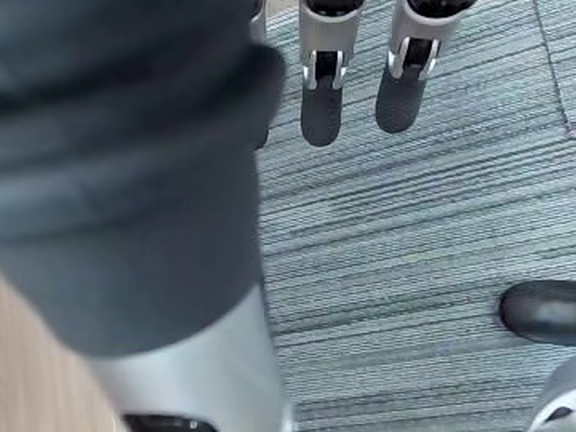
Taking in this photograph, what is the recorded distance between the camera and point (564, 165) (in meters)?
0.568

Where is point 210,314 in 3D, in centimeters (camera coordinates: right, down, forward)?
(-1.1, 1.4, 6.6)

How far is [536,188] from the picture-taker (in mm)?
571

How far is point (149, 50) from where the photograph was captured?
4.9cm

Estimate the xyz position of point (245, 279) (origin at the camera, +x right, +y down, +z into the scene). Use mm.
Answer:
(-6, 9, 69)

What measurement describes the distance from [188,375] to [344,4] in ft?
0.353

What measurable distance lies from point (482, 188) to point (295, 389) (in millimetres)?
336

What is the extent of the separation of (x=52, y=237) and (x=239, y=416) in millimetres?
41

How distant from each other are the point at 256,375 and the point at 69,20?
0.180 feet

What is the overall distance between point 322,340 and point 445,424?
17.0 centimetres

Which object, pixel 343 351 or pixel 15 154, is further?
pixel 343 351

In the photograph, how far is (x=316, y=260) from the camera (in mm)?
626

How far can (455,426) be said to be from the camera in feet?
1.803

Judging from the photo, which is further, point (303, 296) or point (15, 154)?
point (303, 296)

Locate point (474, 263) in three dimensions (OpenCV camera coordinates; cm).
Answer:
(21.6, 5.6, 57.5)

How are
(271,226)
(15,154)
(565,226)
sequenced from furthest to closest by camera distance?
(271,226)
(565,226)
(15,154)

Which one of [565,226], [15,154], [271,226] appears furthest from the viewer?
[271,226]

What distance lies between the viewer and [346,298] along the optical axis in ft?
1.991

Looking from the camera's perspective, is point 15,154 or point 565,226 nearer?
point 15,154

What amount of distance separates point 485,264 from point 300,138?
0.922 feet

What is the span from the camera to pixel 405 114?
0.189 m

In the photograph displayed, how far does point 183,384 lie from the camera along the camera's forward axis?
0.068 m

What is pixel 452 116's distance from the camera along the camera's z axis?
0.611 meters
